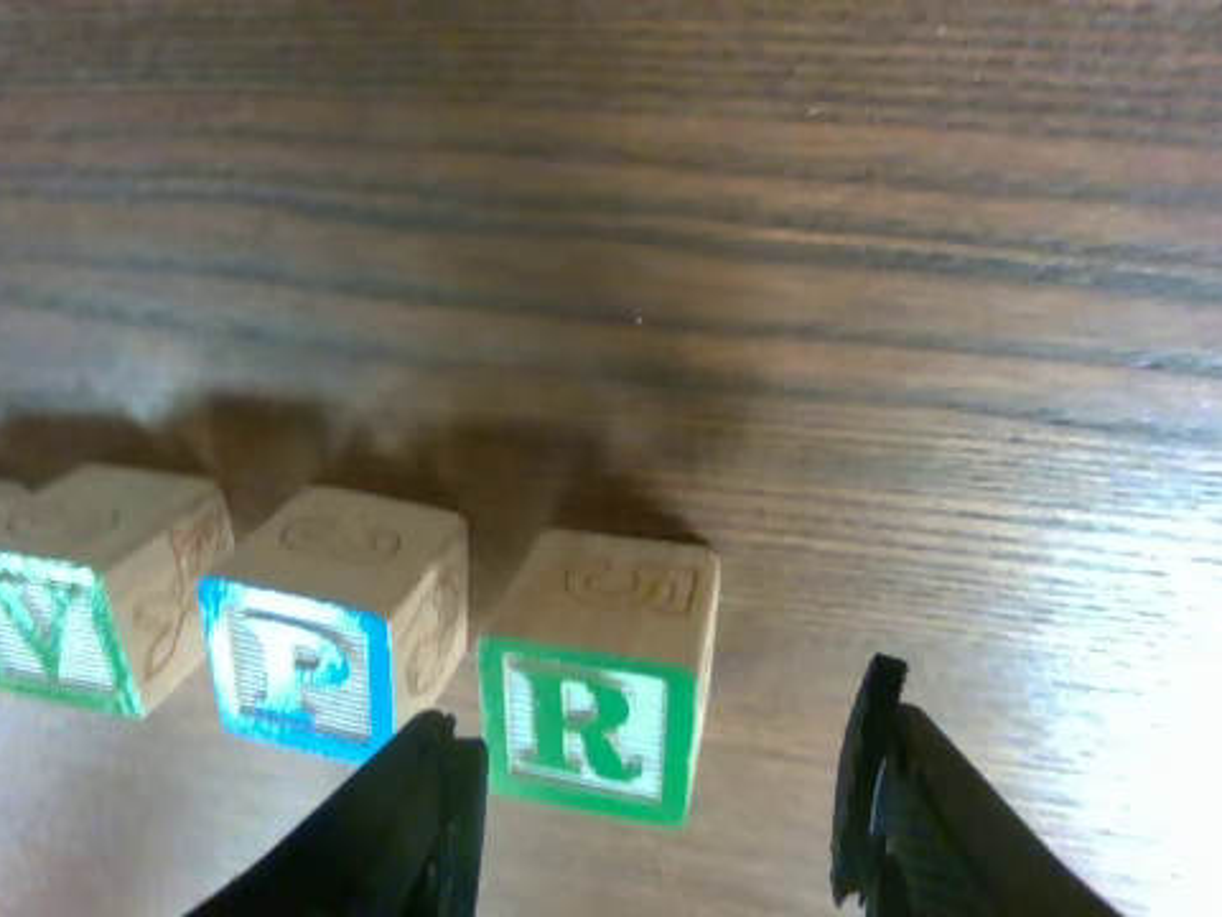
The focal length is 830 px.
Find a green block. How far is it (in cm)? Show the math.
Position in the image: (589, 711)
Opposite edges: (484, 715), (695, 749)
Apparent span = √((695 - 484)² + (749 - 715)²) = 214 px
True span ≈ 3.0 cm
Depth = focal length · true span / apparent span = 830 · 3.0 / 214 = 11.6 cm
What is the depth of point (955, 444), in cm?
11.7
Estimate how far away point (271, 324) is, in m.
0.133
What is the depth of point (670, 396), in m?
0.124
